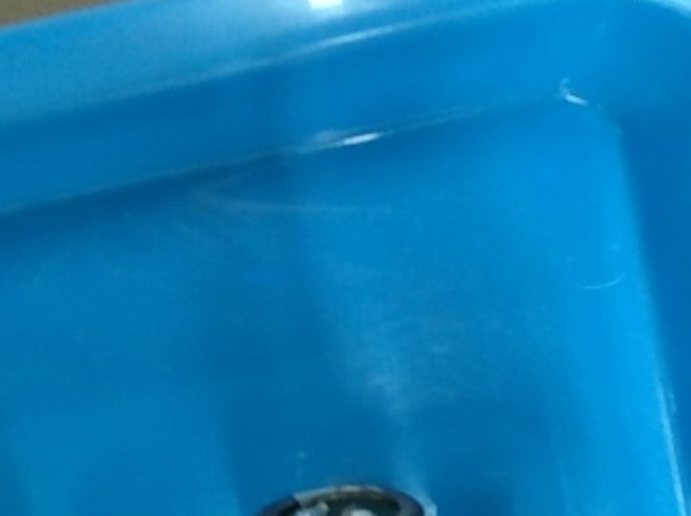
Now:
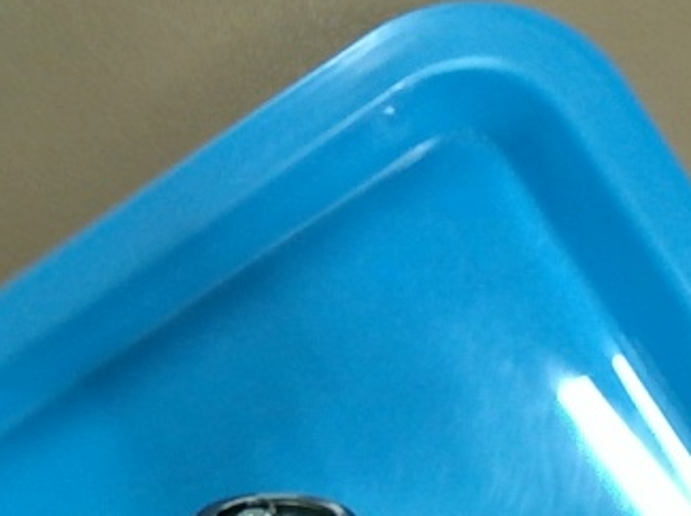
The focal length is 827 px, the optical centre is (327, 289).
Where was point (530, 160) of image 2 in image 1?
[657, 159]
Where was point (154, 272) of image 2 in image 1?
[148, 110]
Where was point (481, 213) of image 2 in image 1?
[566, 203]
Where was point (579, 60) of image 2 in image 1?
out of view
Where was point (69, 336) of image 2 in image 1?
out of view
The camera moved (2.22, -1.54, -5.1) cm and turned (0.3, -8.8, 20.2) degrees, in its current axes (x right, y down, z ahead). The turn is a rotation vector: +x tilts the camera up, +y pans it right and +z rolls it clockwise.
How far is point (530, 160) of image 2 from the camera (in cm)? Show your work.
Same point in image 1: (657, 159)
Lens distortion: small
Without the rotation = (657, 159) rotated by (-0.3, 8.8, -20.2) degrees = (740, 18)
Disparity in x = 740 - 530 = 210 px
Pixels from centre = 740 - 327 = 413 px
Depth = (focal length × move right - pixels from centre × move ahead) / disparity = (827 × 2.22 - 413 × (-5.1)) / 210 = (1835.94 - (-2106.3)) / 210 = 3942.24 / 210 = 18.8 cm
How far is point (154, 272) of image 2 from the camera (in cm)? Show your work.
Same point in image 1: (148, 110)
Lens distortion: small
Without the rotation = (148, 110) rotated by (-0.3, 8.8, -20.2) degrees = (227, 168)
Disparity in y = 168 - 272 = -104 px
Pixels from centre = 168 - 289 = -121 px
Depth = (focal length × move down - pixels from centre × move ahead) / disparity = (827 × (-1.54) - (-121) × (-5.1)) / (-104) = (-1273.58 - 617.1) / (-104) = -1890.68 / (-104) = 18.2 cm
